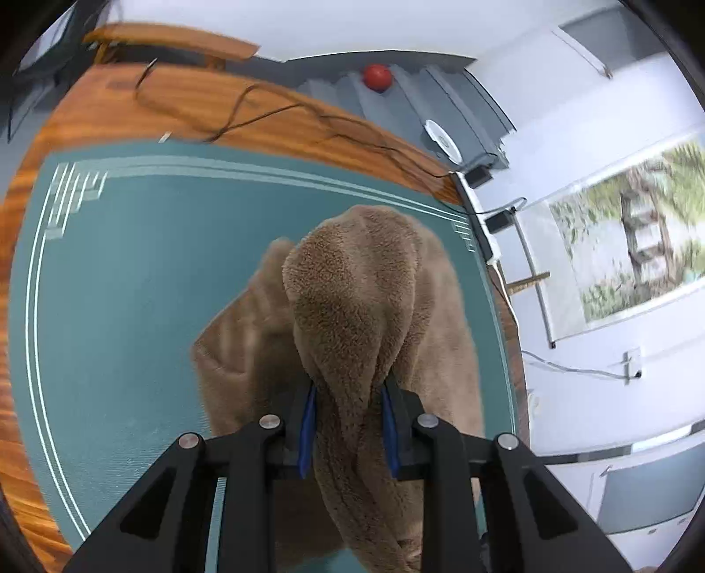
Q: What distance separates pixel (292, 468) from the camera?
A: The camera is 6.2 cm from pixel (292, 468).
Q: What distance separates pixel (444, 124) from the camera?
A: The camera is 133.6 cm from pixel (444, 124).
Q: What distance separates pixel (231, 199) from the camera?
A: The camera is 24.5 cm from pixel (231, 199).
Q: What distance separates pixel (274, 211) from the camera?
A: The camera is 27.2 cm from pixel (274, 211).
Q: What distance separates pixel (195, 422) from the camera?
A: The camera is 17.3 cm from pixel (195, 422).
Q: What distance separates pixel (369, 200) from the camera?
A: The camera is 37.2 cm from pixel (369, 200).
